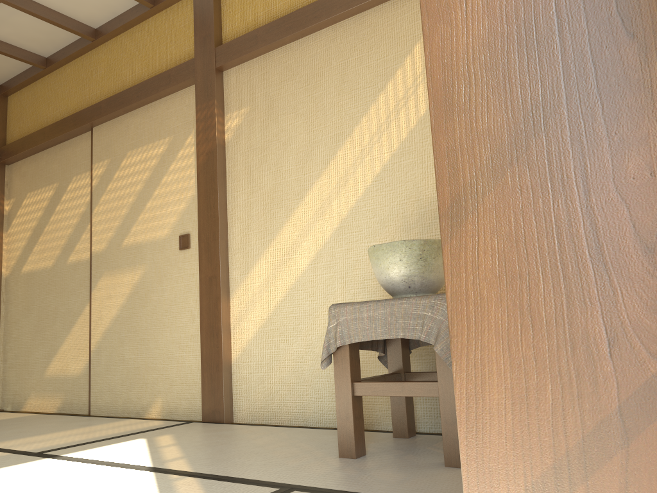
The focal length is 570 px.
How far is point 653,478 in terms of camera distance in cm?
37

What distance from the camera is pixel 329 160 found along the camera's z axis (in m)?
3.17

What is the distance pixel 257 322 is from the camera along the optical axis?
11.0ft

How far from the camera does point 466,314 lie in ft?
1.47

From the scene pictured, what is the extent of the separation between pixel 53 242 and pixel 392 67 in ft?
10.9

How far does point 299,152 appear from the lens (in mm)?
3305

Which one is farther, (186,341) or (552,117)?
(186,341)

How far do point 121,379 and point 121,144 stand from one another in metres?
1.74

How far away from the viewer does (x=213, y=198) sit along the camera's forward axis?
3571mm

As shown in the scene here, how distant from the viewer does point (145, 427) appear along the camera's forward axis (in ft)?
11.0

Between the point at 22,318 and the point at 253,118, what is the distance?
2954 millimetres

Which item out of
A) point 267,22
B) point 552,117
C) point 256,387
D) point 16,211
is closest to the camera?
point 552,117

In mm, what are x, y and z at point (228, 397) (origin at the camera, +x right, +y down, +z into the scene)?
(-597, 895, 3384)

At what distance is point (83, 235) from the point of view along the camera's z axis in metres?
4.53

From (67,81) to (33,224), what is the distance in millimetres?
1273

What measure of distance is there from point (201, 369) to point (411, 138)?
6.12ft

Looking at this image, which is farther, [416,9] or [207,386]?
[207,386]

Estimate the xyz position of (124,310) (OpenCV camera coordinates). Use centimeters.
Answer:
(-147, 46, 410)

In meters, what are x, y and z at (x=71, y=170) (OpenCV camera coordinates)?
(-2.13, -0.63, 4.72)

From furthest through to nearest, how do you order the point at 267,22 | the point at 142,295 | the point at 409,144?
1. the point at 142,295
2. the point at 267,22
3. the point at 409,144

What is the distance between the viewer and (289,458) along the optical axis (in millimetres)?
2234

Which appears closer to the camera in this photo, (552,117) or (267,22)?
(552,117)

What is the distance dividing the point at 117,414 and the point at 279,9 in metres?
2.95
